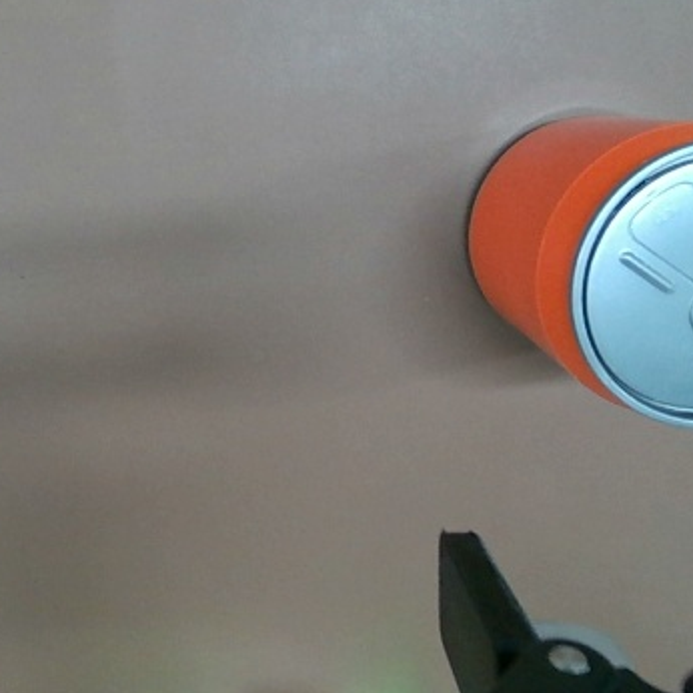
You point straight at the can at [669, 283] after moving 238mm to the right and 18mm up.
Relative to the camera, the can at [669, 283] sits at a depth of 426mm.
